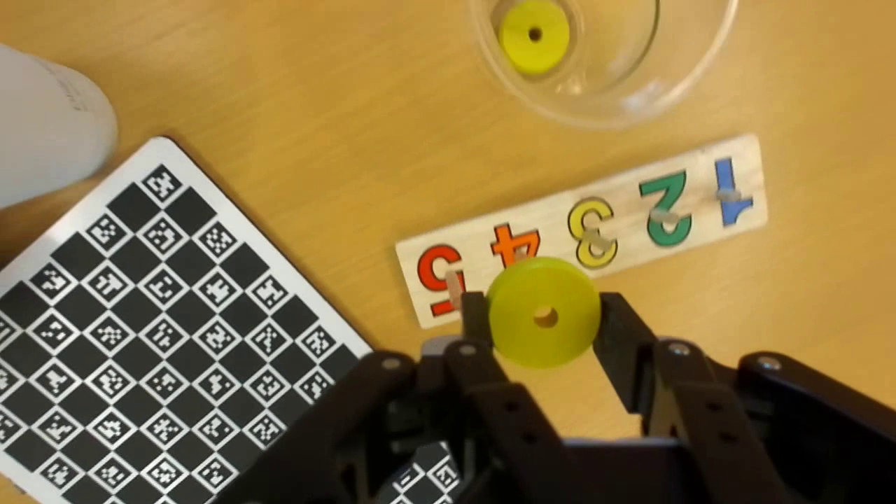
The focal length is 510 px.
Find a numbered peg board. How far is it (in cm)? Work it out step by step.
Position in the image: (605, 208)
Edges: (408, 287), (763, 177)
Span in the image = √((763 − 408)² + (287 − 177)²) = 372 px
Actual span ≈ 21.4 cm
Distance = focal length × actual span / span in the image = 510 × 21.4 / 372 = 29.3 cm
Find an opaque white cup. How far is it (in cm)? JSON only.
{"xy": [57, 114], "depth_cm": 21.1}
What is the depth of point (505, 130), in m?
0.289
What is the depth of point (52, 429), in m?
0.290
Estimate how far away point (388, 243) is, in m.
0.299
